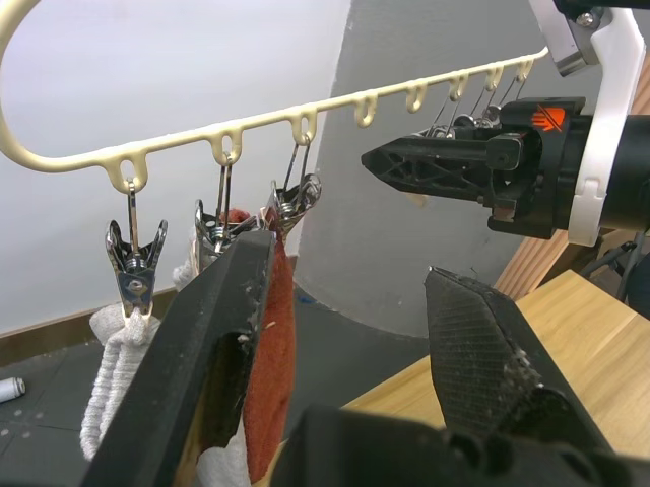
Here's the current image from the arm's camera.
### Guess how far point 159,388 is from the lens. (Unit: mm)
Depth: 60 mm.

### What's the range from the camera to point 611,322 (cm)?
The camera is 45.8 cm from point 611,322.

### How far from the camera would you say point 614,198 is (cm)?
Looks like 14.7 cm.

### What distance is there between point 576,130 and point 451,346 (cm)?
approx 11.8 cm

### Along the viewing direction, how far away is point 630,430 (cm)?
Roughly 34.7 cm from the viewpoint.

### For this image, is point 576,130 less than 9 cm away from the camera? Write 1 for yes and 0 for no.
0

